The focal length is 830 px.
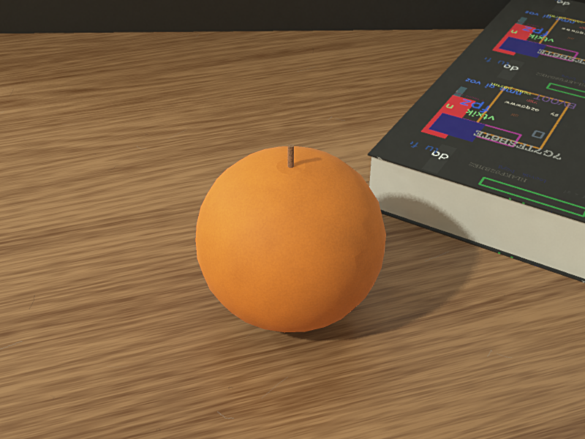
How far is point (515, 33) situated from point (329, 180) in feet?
0.86

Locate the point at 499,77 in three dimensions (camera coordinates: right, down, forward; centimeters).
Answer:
(12.3, -8.4, 49.4)

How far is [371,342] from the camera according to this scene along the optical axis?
37.0 centimetres

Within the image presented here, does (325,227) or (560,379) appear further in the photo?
(560,379)

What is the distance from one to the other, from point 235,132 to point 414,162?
0.13 meters

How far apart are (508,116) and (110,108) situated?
24.7 cm

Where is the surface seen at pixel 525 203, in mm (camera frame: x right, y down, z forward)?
(110, -8, 395)

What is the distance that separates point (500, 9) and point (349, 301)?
1.167 feet

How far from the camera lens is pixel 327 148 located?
19.49 inches

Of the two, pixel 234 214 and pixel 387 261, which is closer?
pixel 234 214

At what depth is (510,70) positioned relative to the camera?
50.0 centimetres

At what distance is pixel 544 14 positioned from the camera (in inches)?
22.23

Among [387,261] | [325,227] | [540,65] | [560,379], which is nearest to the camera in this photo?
[325,227]

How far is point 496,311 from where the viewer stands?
0.39m

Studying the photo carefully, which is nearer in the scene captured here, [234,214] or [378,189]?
[234,214]

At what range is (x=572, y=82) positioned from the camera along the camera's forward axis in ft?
1.60

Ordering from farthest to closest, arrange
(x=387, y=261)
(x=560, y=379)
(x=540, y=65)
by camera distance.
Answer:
1. (x=540, y=65)
2. (x=387, y=261)
3. (x=560, y=379)

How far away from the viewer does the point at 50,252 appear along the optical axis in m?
0.42

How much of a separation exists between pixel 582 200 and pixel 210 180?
0.20 metres

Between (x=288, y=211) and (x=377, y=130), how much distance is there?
0.648 ft

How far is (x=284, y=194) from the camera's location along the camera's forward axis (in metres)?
0.33

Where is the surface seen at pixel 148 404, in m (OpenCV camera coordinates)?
(-0.059, 0.076, 0.342)

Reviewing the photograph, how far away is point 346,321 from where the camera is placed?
38.1cm
